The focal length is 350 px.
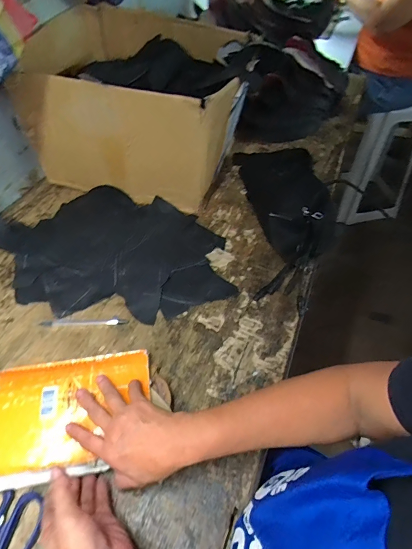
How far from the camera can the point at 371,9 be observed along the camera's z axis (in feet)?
3.58

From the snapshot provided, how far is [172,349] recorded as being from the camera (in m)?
0.53

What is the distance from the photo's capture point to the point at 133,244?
2.088ft

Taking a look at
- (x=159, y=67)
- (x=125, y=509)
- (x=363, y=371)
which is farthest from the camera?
(x=159, y=67)

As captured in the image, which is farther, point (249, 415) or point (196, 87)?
point (196, 87)

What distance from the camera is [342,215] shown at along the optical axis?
1.62 metres

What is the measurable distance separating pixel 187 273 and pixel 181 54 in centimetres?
41.2

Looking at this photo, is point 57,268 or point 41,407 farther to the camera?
point 57,268

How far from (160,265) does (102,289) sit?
10.5 cm

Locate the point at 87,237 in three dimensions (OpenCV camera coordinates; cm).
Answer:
(-21.9, -6.9, 64.8)

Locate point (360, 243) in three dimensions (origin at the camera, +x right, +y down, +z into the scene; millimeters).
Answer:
(716, -143, 1623)

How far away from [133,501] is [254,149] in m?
0.75

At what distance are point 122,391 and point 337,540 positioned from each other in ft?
0.94

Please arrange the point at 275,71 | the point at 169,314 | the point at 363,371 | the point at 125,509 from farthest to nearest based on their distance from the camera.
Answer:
the point at 275,71
the point at 169,314
the point at 125,509
the point at 363,371

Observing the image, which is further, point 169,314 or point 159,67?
point 159,67

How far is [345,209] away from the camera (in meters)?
1.58

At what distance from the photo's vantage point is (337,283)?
1.47m

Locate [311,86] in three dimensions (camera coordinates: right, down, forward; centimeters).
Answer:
(24.5, -43.7, 80.8)

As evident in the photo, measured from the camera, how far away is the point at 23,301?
1.881 feet

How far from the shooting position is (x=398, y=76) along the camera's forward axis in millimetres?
1208

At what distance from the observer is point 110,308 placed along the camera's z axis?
56.9 cm

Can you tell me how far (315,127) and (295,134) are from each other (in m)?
0.06

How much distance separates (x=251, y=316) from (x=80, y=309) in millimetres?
278
